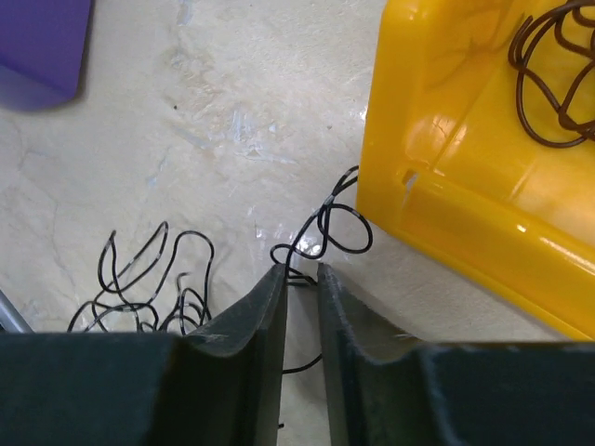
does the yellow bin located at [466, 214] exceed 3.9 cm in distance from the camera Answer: Yep.
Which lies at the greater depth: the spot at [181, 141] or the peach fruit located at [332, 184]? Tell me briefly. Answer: I can't tell, because I don't see any peach fruit.
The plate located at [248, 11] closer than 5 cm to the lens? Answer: I don't see any plate in this image.
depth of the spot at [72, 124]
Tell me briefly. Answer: In camera coordinates, the spot at [72, 124] has a depth of 22 cm.
